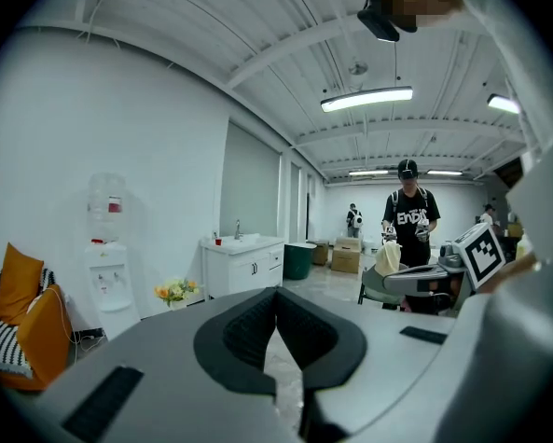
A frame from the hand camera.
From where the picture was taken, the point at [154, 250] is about 40.9 inches away.
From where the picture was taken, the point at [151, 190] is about 39.4 inches away.
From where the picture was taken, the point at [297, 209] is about 146.5 inches away.
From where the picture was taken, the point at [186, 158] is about 49.2 inches away.
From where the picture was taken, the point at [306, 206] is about 156.2 inches away.
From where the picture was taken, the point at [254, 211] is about 91.6 inches away.
